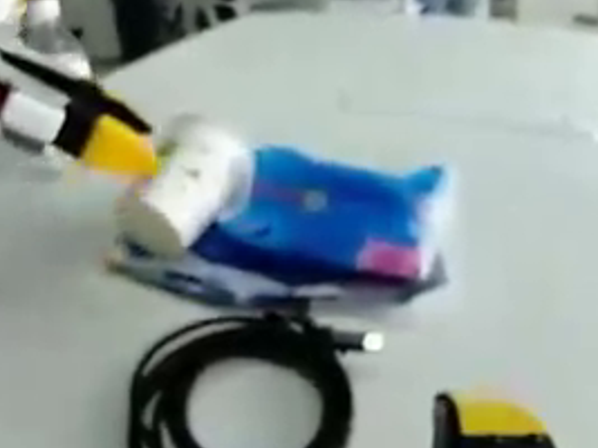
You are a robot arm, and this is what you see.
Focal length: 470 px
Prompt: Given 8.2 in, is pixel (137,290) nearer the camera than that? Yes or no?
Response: no

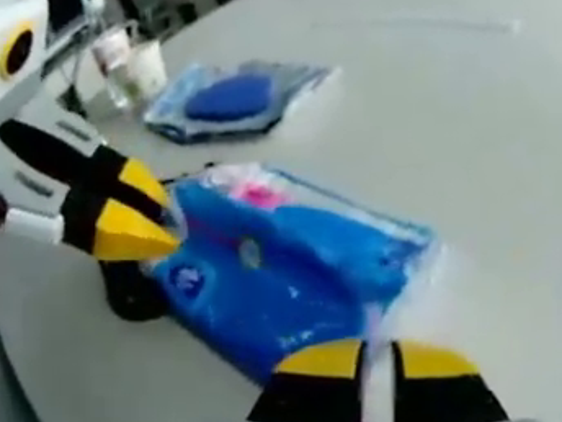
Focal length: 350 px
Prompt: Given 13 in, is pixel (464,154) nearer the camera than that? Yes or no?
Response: yes

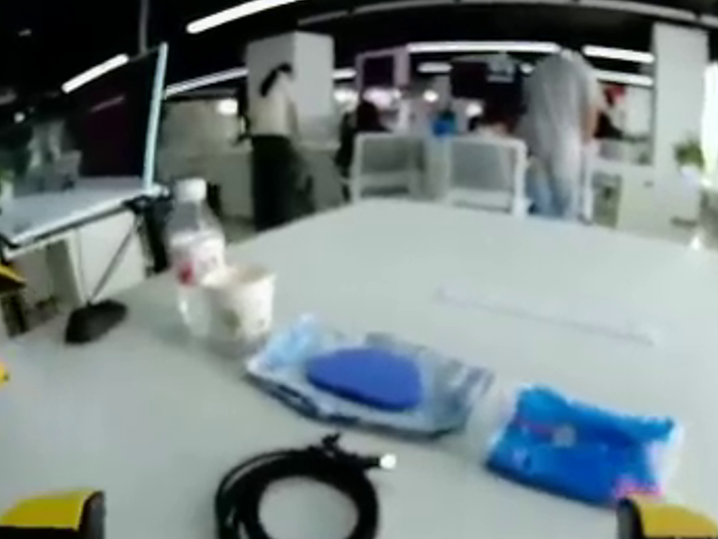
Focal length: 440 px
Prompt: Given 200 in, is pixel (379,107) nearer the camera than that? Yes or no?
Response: yes

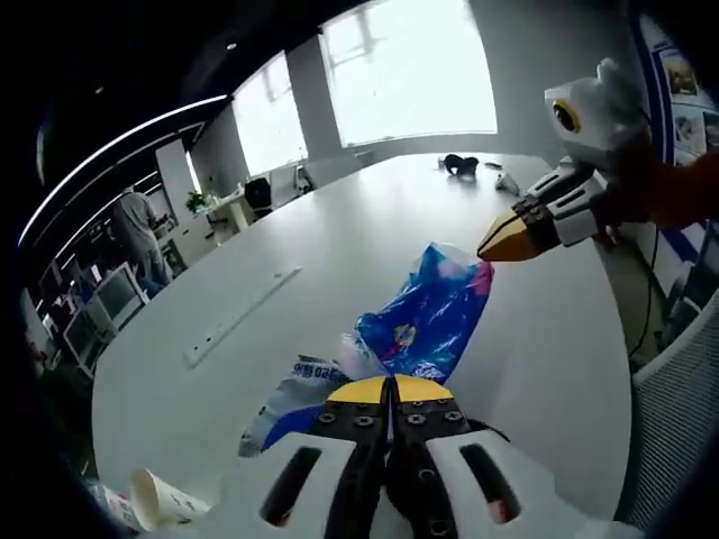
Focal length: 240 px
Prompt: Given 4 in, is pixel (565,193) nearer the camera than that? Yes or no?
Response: no

